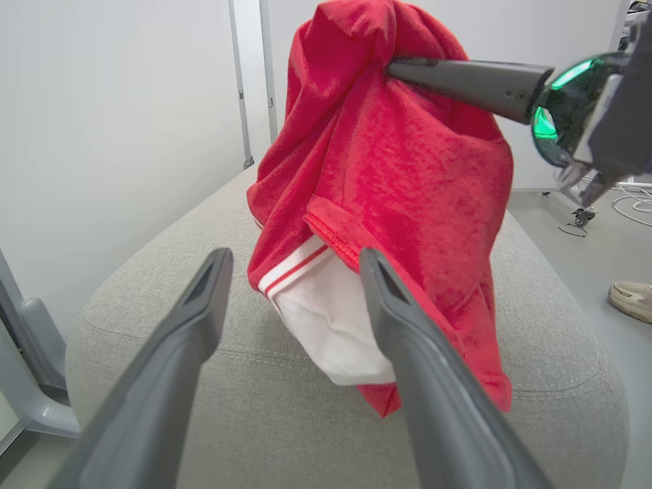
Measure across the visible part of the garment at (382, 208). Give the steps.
Physical size ≈ 15.9 cm
Edges: (249, 207), (505, 209)
Size in the image = √((505 - 249)² + (209 - 207)²) = 256 px
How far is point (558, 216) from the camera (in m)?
1.244
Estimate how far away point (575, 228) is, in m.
1.169
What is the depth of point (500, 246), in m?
0.383
